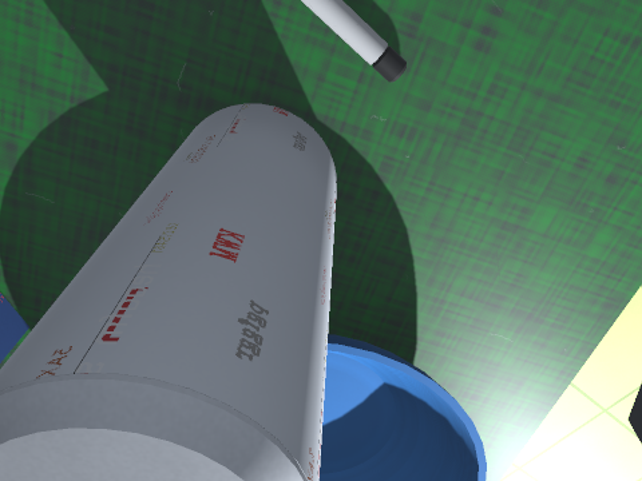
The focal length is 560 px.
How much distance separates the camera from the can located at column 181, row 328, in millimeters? approx. 80 millimeters
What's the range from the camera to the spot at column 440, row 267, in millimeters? approx. 211 millimeters
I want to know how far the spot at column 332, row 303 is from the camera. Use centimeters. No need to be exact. approx. 22 centimeters
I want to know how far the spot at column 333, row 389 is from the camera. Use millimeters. approx. 237 millimeters
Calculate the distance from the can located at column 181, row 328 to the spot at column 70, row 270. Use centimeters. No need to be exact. approx. 16 centimeters
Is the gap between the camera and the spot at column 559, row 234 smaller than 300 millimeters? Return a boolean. true
